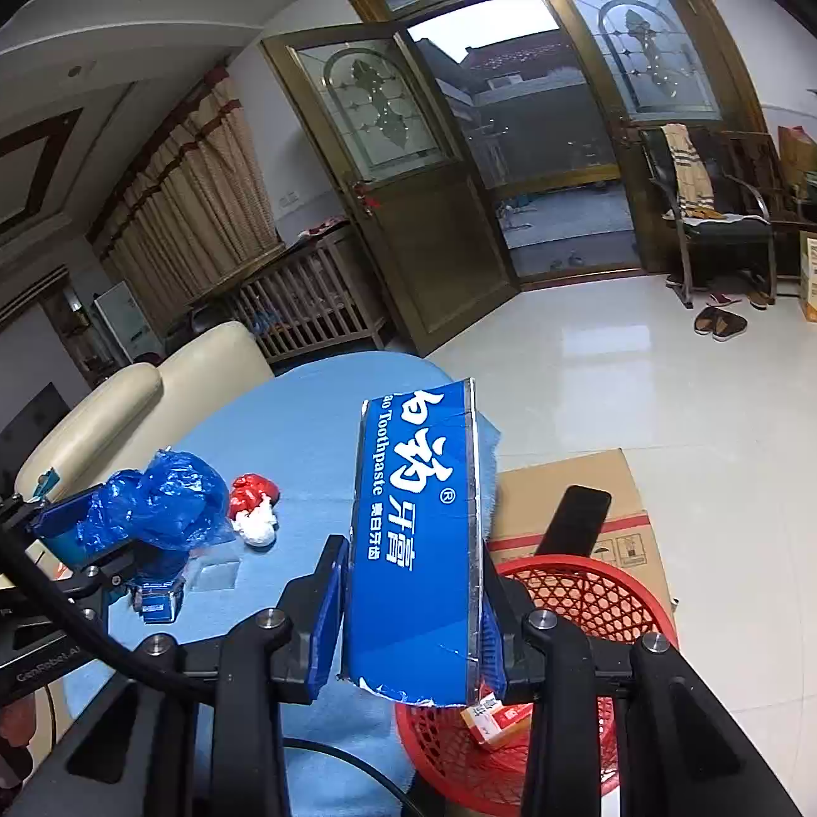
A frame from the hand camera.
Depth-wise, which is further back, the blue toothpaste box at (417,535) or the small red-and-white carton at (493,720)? That's the small red-and-white carton.
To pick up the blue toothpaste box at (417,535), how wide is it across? It's about 3.6 cm across.
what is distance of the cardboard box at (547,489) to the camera The camera is 55.9 cm from the cardboard box at (547,489).
